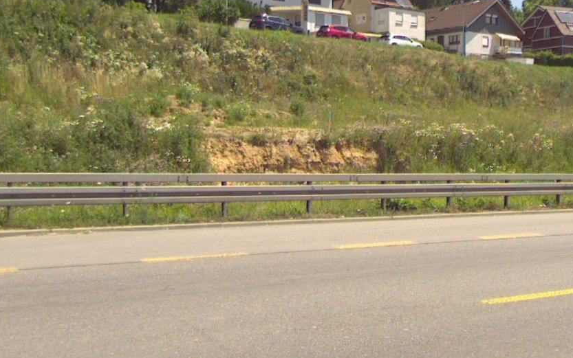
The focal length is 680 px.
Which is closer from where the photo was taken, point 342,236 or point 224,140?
point 342,236

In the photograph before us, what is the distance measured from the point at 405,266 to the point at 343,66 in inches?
1368

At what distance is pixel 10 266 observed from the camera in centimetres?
797

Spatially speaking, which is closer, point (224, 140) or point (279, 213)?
point (279, 213)

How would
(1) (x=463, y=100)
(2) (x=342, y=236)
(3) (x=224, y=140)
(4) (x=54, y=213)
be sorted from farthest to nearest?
(1) (x=463, y=100) → (3) (x=224, y=140) → (4) (x=54, y=213) → (2) (x=342, y=236)

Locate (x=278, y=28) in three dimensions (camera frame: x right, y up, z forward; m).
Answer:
(-0.52, 9.77, 45.35)

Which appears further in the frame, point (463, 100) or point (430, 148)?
point (463, 100)

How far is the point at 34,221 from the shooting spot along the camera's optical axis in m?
11.4

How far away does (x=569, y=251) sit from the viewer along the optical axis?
974 cm

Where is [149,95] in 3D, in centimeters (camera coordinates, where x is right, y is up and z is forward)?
(-528, 311, 2622)

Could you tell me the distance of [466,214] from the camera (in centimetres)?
1504

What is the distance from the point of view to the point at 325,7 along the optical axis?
6882 cm

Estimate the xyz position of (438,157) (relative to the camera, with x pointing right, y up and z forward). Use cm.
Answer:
(496, 66, 2191)

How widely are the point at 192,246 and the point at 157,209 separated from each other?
334 cm

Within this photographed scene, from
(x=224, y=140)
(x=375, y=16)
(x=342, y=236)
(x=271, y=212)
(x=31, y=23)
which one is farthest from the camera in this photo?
(x=375, y=16)

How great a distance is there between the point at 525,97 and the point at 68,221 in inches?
1827

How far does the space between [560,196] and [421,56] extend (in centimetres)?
3128

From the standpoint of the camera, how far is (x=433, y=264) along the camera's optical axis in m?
8.44

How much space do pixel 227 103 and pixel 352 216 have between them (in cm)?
1400

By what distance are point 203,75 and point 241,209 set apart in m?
21.3

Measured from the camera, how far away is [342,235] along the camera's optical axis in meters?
11.2

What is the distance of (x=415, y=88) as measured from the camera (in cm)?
4458

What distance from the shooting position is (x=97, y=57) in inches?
1197
